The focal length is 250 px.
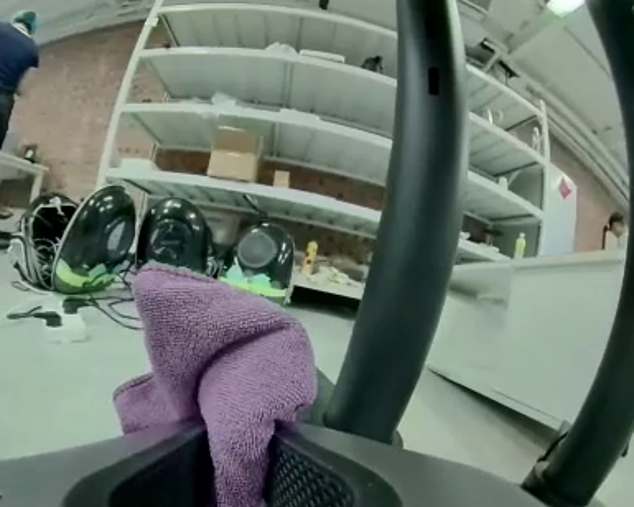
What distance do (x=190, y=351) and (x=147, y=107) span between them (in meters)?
1.698

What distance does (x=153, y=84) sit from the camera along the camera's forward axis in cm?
179.0

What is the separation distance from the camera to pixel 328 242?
2.063m

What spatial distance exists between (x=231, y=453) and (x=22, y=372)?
441 mm

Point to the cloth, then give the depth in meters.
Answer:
(214, 351), 0.084 meters

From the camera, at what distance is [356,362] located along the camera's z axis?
0.496ft

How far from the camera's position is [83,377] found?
0.250 metres

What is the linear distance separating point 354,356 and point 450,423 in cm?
51.8

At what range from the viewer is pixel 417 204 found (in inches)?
5.74

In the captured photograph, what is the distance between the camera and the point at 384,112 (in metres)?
1.825

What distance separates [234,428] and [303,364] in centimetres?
3.6

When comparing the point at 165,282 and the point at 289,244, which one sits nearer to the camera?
the point at 165,282

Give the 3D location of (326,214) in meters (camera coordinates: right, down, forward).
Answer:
(0.067, -0.250, 1.667)

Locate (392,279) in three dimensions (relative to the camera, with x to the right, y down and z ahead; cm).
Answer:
(4.4, 1.4, 14.7)

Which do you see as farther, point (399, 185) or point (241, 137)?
point (241, 137)

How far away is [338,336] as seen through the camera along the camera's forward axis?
1.007 m

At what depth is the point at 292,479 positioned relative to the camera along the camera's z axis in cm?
6.6

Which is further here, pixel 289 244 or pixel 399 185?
pixel 289 244
